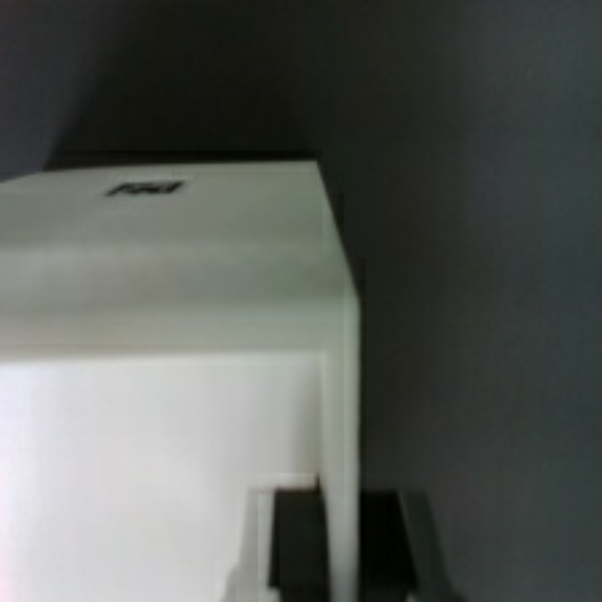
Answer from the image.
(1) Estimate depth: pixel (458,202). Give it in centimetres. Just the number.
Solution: 18.2
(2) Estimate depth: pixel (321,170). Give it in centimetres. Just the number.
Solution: 17.8
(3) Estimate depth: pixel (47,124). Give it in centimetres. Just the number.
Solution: 17.2
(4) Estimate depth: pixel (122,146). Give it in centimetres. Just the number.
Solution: 17.5
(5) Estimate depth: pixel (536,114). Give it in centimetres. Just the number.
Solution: 17.8
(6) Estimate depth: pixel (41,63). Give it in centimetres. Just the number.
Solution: 16.9
